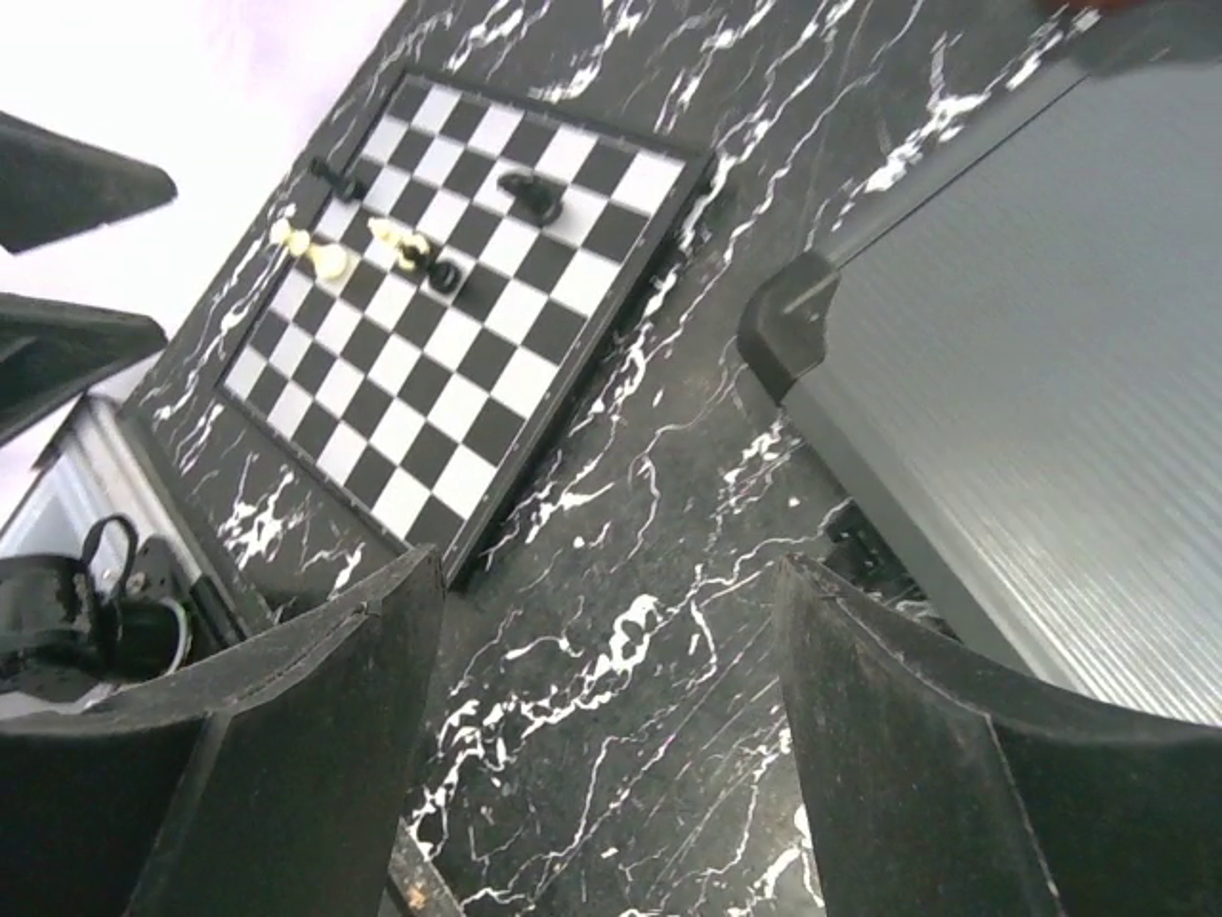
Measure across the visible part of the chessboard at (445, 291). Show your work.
Real size ~ 30.1 cm
Opposite edges: (323, 482), (562, 111)
Size in pixels = sqrt((562 - 323)**2 + (482 - 111)**2) = 441 px
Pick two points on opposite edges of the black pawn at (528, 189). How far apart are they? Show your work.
Real size ~ 4.0 cm
Opposite edges: (511, 172), (556, 218)
Size in pixels = sqrt((556 - 511)**2 + (218 - 172)**2) = 64 px
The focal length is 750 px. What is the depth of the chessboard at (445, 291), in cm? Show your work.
Distance from the camera = focal length * real size / size in pixels = 750 * 30.1 / 441 = 51.2 cm
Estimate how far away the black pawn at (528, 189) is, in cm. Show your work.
Distance from the camera = focal length * real size / size in pixels = 750 * 4.0 / 64 = 46.9 cm
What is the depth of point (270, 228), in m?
0.67
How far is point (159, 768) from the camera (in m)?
0.06
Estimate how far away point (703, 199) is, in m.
0.46
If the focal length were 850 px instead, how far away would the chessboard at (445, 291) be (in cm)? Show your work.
Distance from the camera = focal length * real size / size in pixels = 850 * 30.1 / 441 = 58.0 cm
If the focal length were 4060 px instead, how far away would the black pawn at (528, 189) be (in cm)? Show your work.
Distance from the camera = focal length * real size / size in pixels = 4060 * 4.0 / 64 = 253.8 cm
